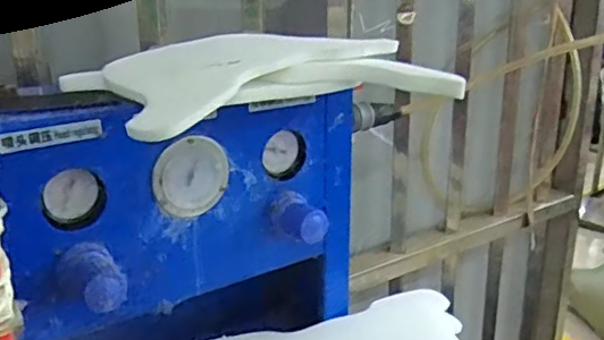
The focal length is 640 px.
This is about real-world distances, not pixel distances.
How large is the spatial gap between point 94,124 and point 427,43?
19.86 inches

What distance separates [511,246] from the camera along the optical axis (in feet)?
3.120

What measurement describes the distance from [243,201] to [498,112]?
521mm

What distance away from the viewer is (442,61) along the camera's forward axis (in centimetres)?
80.3

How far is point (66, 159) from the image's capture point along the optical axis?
1.301 ft

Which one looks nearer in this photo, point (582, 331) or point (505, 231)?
point (505, 231)

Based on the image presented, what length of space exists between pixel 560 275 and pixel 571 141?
0.237m

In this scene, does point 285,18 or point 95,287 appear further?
point 285,18

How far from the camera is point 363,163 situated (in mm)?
789

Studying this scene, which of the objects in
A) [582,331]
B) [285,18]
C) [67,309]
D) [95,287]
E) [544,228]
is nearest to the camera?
[95,287]

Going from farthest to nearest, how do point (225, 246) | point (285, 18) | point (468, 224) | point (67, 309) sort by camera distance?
point (468, 224), point (285, 18), point (225, 246), point (67, 309)

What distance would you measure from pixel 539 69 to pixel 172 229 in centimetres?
62.8

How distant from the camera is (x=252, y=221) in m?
0.497

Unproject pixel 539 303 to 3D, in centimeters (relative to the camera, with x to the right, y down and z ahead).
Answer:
(38.7, 21.7, 104.4)

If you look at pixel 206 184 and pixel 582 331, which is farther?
pixel 582 331

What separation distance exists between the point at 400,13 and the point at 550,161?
1.268 feet

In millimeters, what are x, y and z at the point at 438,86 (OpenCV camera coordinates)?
(97, -59, 453)

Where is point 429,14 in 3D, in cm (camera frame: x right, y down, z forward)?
(15.7, -19.2, 79.0)

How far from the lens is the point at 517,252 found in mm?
962

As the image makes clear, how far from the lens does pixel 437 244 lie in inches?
32.97

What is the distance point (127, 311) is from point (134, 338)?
17.1 cm

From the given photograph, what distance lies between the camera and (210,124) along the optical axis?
0.457 metres

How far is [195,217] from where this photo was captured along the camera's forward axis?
46.1 centimetres
